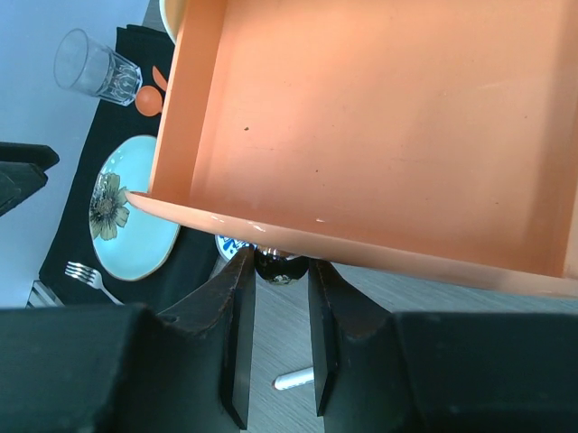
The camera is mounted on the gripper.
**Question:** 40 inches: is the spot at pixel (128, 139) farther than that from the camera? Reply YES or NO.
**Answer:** NO

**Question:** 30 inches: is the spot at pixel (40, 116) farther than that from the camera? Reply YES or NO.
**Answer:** NO

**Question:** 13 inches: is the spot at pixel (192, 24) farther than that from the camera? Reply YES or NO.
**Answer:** NO

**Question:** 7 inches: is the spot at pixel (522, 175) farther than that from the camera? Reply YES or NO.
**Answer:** NO

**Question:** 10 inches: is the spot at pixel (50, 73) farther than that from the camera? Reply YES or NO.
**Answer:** YES

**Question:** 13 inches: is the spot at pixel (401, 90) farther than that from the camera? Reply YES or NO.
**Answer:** NO

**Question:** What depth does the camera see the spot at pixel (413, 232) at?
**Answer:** 5.8 inches

